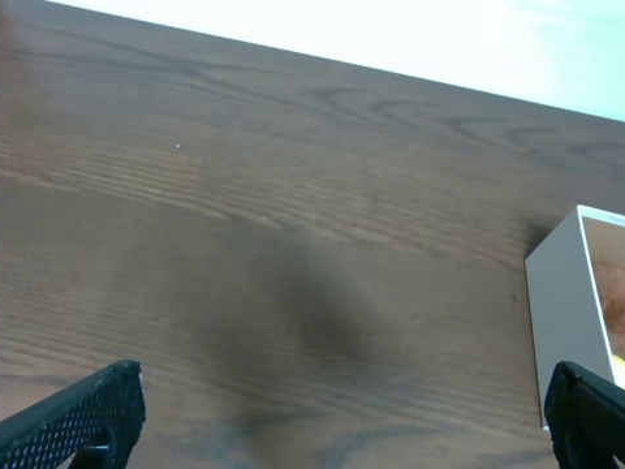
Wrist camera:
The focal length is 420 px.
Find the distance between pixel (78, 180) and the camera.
Along the camera's viewing axis, pixel (78, 180) is 0.466 m out.
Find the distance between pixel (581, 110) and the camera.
Along the camera's viewing axis, pixel (581, 110) is 0.662 m out.
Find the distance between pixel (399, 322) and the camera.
Along the camera's viewing axis, pixel (399, 322) is 0.409 m out.
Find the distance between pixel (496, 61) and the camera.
Along the camera's viewing axis, pixel (496, 61) is 0.622 m out.
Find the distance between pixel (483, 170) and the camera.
Along the camera's viewing axis, pixel (483, 170) is 0.556 m out.
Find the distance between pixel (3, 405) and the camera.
Along the camera's viewing axis, pixel (3, 405) is 0.331 m out.
